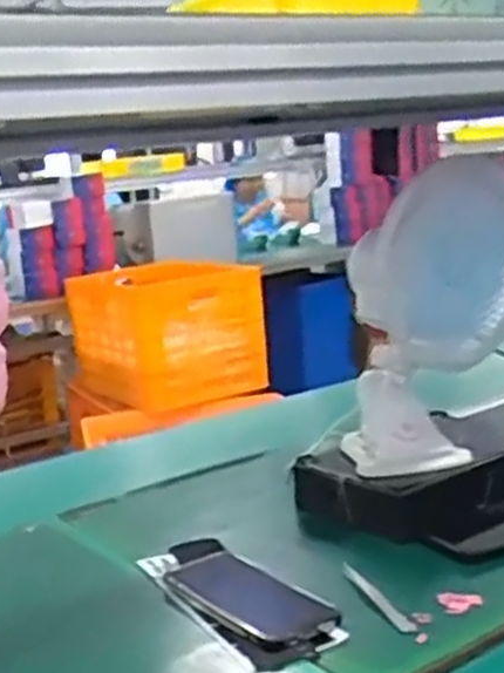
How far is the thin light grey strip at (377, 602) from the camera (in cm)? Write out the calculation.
Edge pixels: (342, 565), (416, 633)
True span ≈ 9.1 cm
Apparent span = √((416 - 342)² + (633 - 565)²) = 100 px
Focal length ≈ 910 px
Distance from the camera = focal length × true span / apparent span = 910 × 9.1 / 100 = 82.8 cm
